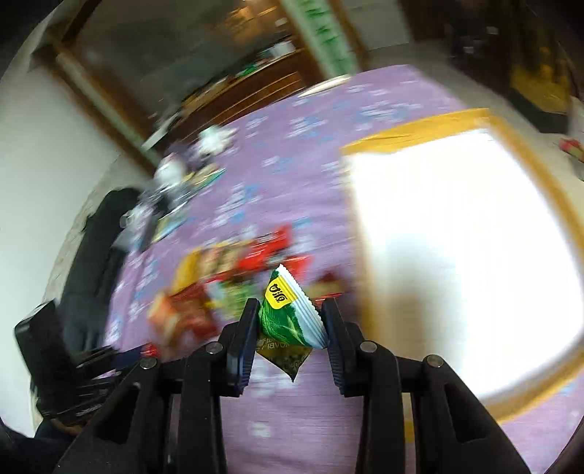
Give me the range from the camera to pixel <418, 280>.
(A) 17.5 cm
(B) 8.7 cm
A
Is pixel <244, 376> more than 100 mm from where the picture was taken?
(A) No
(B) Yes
A
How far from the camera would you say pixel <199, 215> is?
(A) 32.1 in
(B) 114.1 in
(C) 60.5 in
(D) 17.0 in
D
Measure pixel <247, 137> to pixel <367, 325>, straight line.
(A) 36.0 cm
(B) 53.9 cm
B
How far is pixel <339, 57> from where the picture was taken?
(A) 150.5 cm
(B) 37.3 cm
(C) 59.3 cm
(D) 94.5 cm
D
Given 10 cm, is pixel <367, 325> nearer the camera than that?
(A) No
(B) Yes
A
